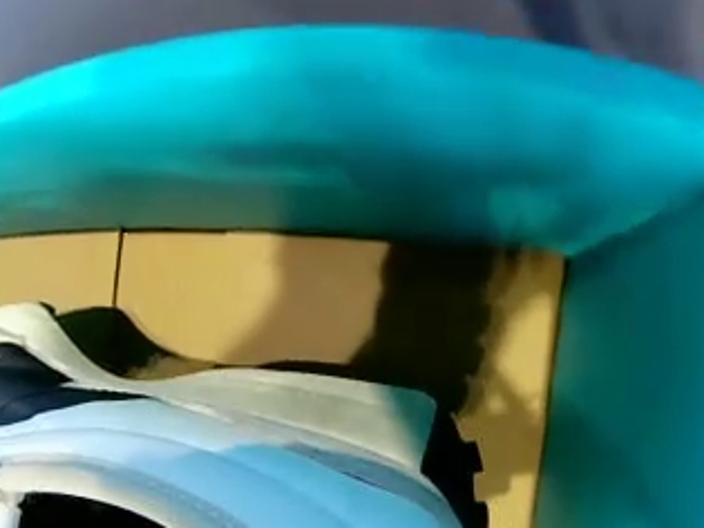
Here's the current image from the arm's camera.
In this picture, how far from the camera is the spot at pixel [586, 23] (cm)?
20.0 centimeters
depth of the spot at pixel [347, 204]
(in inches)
5.8 inches
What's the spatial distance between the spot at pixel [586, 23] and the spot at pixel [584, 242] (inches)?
5.2 inches
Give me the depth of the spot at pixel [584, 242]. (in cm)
15.0 centimeters
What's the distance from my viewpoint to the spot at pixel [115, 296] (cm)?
21.8 centimeters
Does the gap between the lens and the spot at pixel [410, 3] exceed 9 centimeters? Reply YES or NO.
YES
